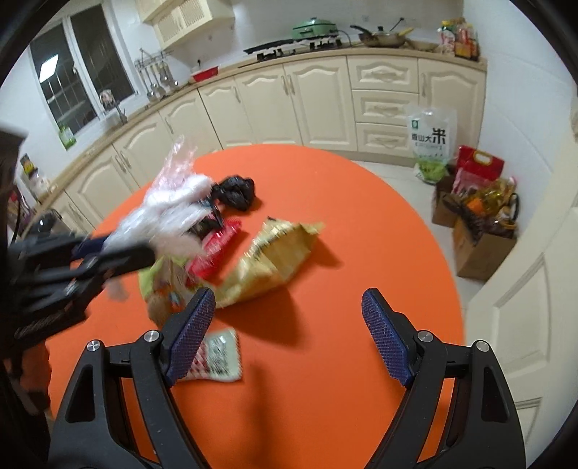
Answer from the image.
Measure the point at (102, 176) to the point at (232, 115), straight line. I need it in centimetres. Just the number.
110

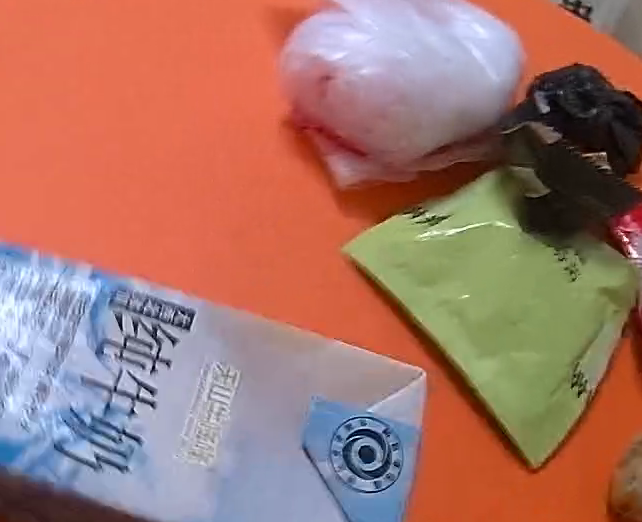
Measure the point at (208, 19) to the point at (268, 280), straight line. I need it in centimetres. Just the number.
15

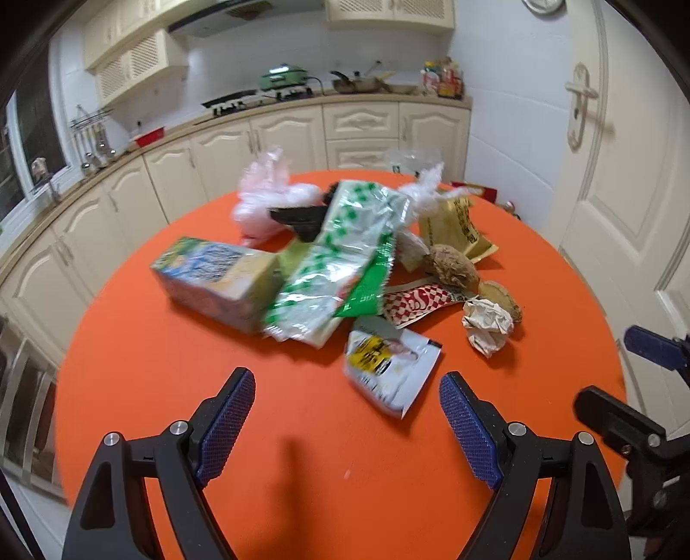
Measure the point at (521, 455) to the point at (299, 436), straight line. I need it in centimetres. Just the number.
14

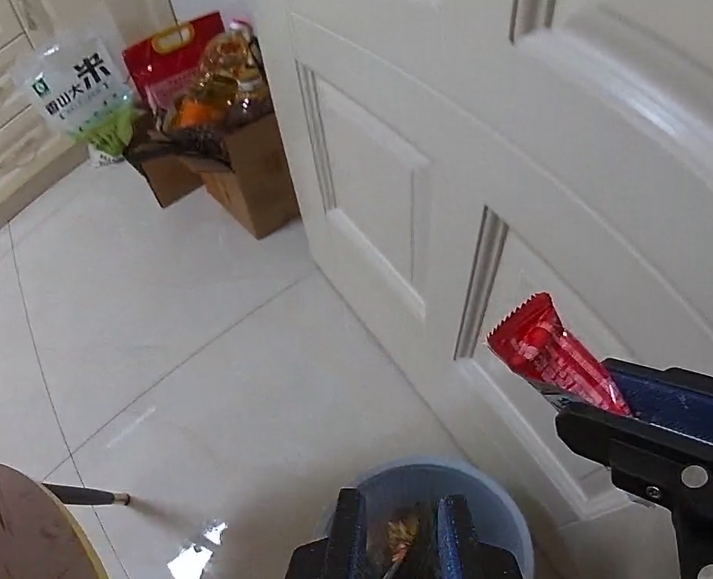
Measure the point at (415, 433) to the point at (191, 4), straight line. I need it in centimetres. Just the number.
122

